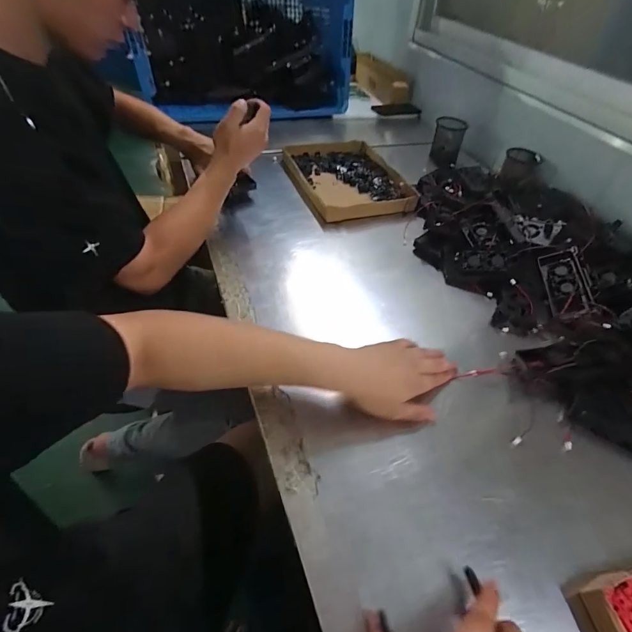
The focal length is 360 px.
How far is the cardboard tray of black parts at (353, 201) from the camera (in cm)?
87.1
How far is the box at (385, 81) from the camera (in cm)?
131.7
